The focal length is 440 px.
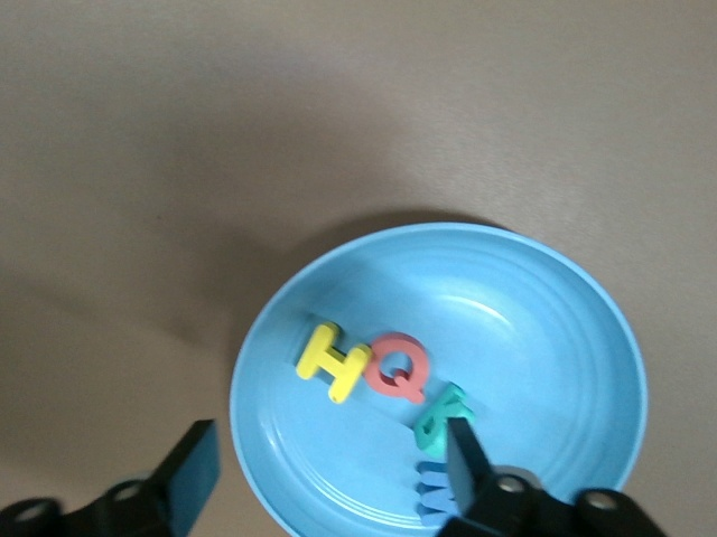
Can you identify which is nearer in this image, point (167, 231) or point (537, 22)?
point (537, 22)

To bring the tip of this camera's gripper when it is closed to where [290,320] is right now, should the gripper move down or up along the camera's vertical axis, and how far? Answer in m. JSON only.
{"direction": "up", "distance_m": 0.036}

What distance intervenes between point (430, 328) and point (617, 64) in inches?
5.67

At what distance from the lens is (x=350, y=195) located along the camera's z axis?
20.3 centimetres

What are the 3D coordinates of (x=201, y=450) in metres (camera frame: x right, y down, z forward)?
(-0.050, 0.056, 0.135)

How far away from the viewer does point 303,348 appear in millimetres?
217

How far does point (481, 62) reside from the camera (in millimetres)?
188

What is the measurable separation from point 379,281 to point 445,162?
0.206 ft

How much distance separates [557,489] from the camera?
228mm

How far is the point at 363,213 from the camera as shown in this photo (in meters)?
0.205

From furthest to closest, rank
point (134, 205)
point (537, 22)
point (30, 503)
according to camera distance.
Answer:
point (134, 205) > point (537, 22) > point (30, 503)

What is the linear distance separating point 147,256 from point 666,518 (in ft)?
1.042

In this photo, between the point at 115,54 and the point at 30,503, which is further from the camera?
the point at 115,54

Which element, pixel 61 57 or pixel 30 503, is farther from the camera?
pixel 61 57

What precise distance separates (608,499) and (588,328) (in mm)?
122

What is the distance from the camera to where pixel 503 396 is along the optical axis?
8.81 inches

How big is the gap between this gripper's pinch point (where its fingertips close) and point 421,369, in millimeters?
67

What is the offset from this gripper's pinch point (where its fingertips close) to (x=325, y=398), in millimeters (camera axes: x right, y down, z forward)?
(-8, 7, 62)

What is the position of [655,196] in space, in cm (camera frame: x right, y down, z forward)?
(13.8, -3.5, 20.0)

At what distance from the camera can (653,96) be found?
19.0cm

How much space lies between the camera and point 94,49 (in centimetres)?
19.0

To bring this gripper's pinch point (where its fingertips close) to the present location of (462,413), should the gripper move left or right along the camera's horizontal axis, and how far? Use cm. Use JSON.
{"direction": "right", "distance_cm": 6.0}

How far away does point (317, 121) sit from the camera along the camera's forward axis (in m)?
0.195

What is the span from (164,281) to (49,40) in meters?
0.116

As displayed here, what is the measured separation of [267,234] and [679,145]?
19.4cm

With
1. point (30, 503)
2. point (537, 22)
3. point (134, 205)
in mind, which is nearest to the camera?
point (30, 503)

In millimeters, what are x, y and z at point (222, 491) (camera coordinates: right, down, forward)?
(-80, 128, 248)
